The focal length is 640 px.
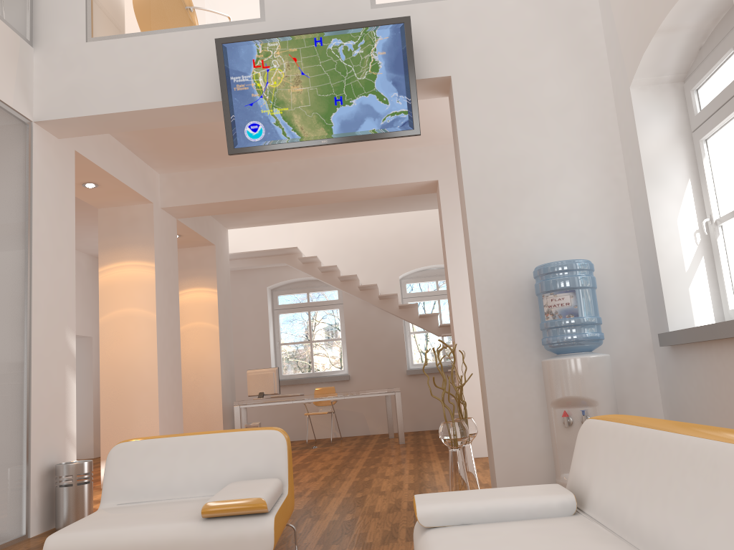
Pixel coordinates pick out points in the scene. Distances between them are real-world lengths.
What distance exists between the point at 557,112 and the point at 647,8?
90 centimetres

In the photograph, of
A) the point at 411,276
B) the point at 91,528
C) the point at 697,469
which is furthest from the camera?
the point at 411,276

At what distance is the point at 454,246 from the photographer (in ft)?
22.6

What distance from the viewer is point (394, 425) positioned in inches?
413

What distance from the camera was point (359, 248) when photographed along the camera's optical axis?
1101 cm

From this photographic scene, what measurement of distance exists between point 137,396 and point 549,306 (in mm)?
4609

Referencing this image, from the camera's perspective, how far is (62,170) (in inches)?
203

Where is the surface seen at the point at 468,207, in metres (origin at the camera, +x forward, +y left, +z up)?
(4.45, -0.71, 0.47)

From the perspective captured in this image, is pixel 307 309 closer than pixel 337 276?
No

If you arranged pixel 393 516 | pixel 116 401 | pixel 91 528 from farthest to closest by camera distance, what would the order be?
1. pixel 116 401
2. pixel 393 516
3. pixel 91 528

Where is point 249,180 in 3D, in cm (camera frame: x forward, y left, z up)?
(718, 132, 107)

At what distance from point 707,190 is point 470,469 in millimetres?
2378

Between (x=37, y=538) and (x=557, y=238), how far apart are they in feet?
13.3

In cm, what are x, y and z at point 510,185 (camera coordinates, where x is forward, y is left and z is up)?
(445, -101, 63)

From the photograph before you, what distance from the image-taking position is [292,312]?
11248mm

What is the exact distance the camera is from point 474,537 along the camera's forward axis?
1906 millimetres

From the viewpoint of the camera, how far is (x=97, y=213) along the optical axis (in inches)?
336

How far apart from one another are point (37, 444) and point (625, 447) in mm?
4085

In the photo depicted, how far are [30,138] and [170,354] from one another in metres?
3.04

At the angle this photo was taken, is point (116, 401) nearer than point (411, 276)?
Yes

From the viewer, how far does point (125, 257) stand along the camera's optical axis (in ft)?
22.8

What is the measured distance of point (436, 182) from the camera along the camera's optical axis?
23.4ft

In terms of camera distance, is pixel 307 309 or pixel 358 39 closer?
pixel 358 39
